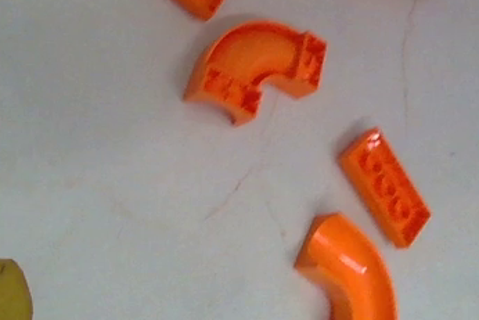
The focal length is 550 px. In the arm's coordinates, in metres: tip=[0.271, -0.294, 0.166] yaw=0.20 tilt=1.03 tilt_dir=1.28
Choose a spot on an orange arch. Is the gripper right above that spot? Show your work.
Orange arch: at (337, 258)
Spot straight below the gripper: (52, 305)
Offset right in the picture ≈ 0.128 m
Offset up in the picture ≈ 0.024 m
Picture right, in the arm's axes = (cos(yaw), sin(yaw)) = (cos(0.20), sin(0.20)) = (0.980, 0.199)
Picture up, in the arm's axes = (-sin(yaw), cos(yaw)) = (-0.199, 0.980)
Move = offset right * picture right + offset up * picture up = 0.128 * (0.980, 0.199) + 0.024 * (-0.199, 0.980) = (0.121, 0.049) m
Target = tip + move = (0.271, -0.294) + (0.121, 0.049) = (0.392, -0.245) m
Length of the move = sqrt(0.121^2 + 0.049^2) = 0.131 m
Lined up (within 0.02 m)? 0.131 >= 0.02, so no
